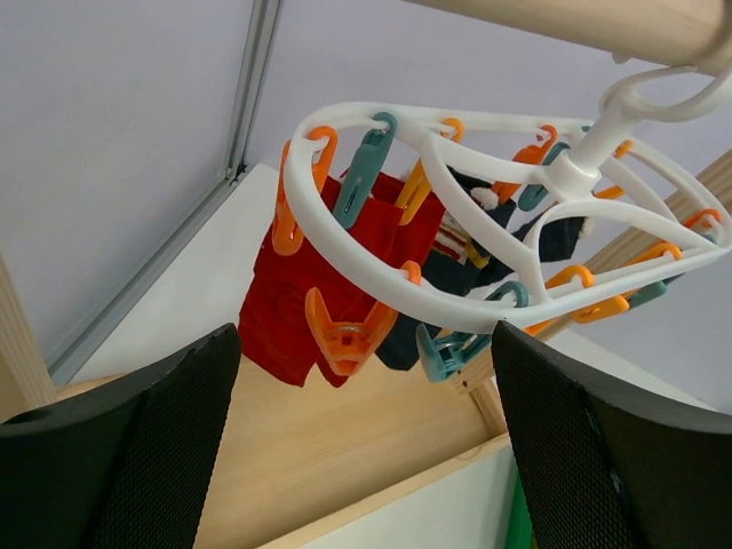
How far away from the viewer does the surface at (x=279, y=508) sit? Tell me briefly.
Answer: Its depth is about 0.529 m.
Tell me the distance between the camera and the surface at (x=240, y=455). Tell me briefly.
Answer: Roughly 0.544 m from the viewpoint.
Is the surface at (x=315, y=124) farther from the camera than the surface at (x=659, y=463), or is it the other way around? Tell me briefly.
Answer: It would be the surface at (x=315, y=124).
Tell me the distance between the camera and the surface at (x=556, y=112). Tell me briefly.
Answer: About 0.644 m.
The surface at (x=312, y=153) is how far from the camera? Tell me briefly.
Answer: Somewhere near 0.172 m.
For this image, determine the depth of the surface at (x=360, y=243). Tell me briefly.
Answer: It's about 0.279 m away.
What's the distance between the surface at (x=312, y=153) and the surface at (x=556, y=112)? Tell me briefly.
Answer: I get 0.588 m.
